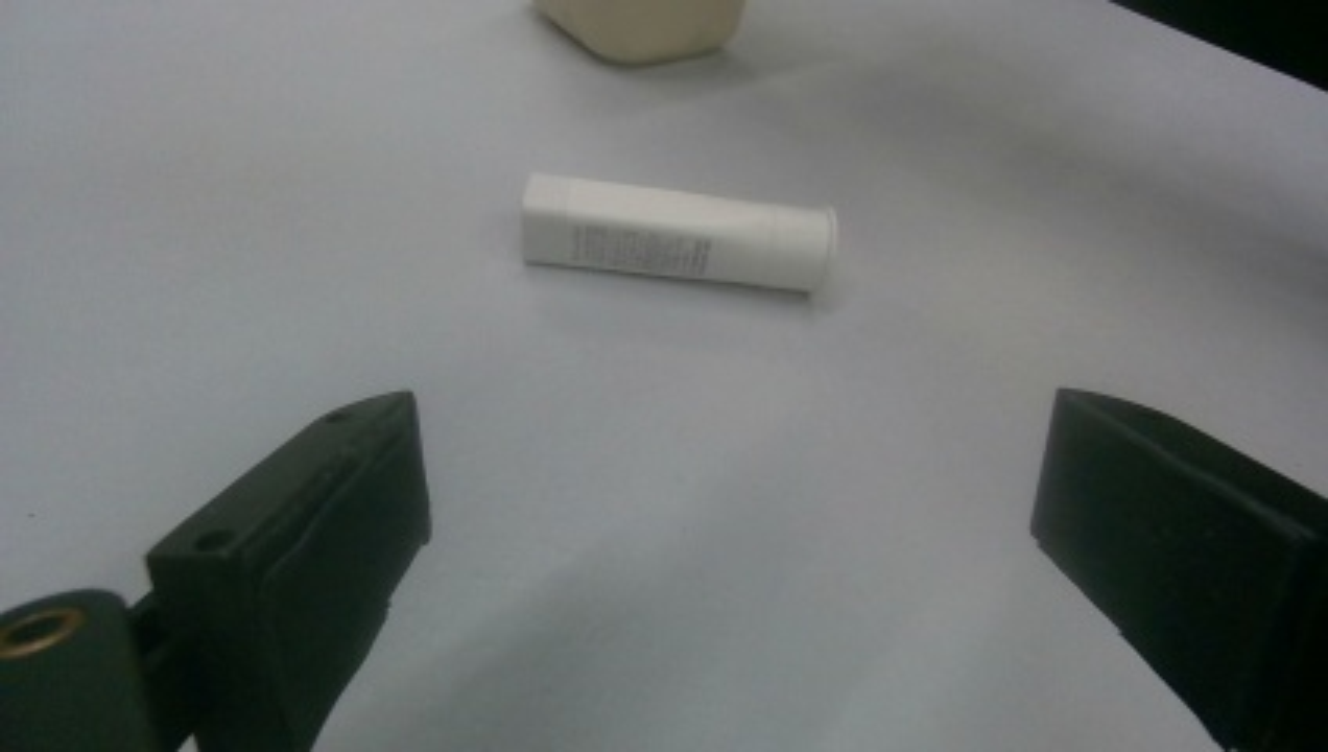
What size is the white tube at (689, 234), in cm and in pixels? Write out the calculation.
Real size ~ 8.6 cm
Edges: (525, 217), (830, 250)
Apparent size = sqrt((830 - 525)**2 + (250 - 217)**2) = 307 px
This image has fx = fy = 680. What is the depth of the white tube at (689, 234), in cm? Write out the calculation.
Distance = focal length * real size / apparent size = 680 * 8.6 / 307 = 19.0 cm
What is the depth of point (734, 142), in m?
0.265
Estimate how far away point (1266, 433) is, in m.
0.207
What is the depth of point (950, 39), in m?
0.381
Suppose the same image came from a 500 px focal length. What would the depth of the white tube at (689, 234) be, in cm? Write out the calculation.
Distance = focal length * real size / apparent size = 500 * 8.6 / 307 = 14.0 cm
